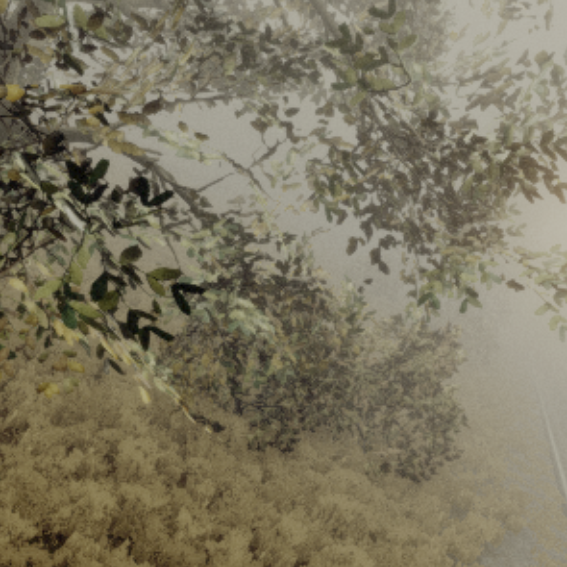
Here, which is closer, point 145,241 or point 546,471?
point 145,241

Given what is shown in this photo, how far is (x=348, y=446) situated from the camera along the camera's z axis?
14.9 m

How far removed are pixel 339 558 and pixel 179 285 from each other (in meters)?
7.12

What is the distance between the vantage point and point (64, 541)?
8257 mm

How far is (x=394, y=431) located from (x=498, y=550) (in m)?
3.79

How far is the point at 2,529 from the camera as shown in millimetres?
7537

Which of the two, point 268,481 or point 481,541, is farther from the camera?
point 481,541

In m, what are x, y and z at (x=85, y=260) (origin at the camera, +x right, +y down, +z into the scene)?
(-1.32, -0.18, 4.55)

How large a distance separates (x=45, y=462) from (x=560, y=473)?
1883cm

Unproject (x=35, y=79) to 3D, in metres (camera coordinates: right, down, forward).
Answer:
(-4.76, -4.07, 12.85)

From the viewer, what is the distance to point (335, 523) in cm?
1095

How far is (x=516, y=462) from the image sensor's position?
67.1 ft

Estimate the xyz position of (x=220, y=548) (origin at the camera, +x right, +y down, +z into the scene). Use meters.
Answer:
(-0.77, 3.59, 8.93)

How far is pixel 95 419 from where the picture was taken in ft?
35.2

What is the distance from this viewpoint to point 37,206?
421cm

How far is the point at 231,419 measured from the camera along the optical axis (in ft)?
40.0

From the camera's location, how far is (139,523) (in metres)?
8.48

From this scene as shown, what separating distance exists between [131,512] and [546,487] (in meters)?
15.1

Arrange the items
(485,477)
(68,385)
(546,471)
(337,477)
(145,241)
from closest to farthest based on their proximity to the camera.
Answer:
(68,385), (145,241), (337,477), (485,477), (546,471)

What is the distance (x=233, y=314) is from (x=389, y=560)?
491 centimetres

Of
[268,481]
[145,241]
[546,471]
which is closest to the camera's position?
[145,241]

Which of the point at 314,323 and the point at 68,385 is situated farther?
the point at 314,323
